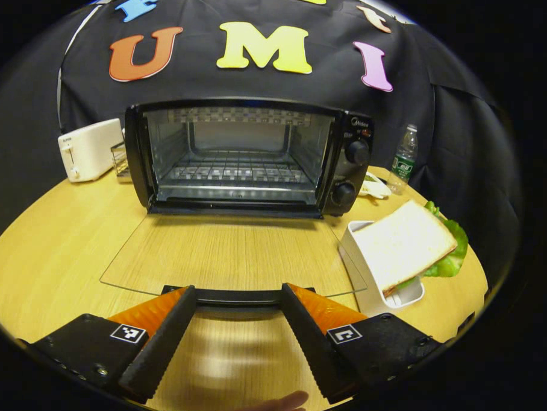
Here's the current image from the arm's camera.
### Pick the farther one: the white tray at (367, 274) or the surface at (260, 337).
the white tray at (367, 274)

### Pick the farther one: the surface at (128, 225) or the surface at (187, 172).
the surface at (187, 172)

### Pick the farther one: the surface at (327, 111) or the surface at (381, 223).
the surface at (381, 223)

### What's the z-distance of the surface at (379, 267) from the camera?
The camera is 21.3 cm from the surface at (379, 267).

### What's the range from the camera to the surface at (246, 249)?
Its depth is about 22.7 cm.

